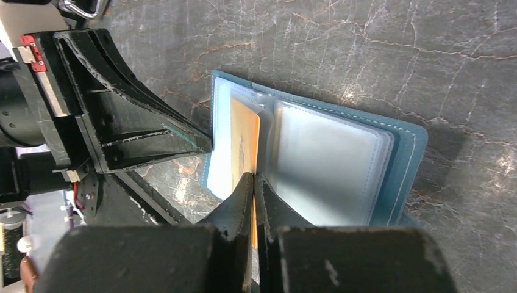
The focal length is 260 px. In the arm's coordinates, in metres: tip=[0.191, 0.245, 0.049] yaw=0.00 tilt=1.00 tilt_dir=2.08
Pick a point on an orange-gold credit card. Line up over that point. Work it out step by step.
Orange-gold credit card: at (244, 137)
Where the gripper would land: (281, 171)
Offset right in the picture ≈ -0.018 m
Offset up in the picture ≈ 0.023 m
Picture right, in the arm's axes = (cos(yaw), sin(yaw)) = (cos(0.00), sin(0.00)) = (1.000, 0.000)
Picture up, in the arm's axes = (-sin(yaw), cos(yaw)) = (0.000, 1.000)
Move = offset right × picture right + offset up × picture up = -0.018 × (1.000, 0.000) + 0.023 × (0.000, 1.000) = (-0.018, 0.023) m
Target = tip + move = (0.191, 0.245) + (-0.018, 0.023) = (0.173, 0.268) m
Distance to move = √((-0.018)² + 0.023²) = 0.029 m
Lined up before moving (within 0.02 m)? 0.029 ≥ 0.02, so no
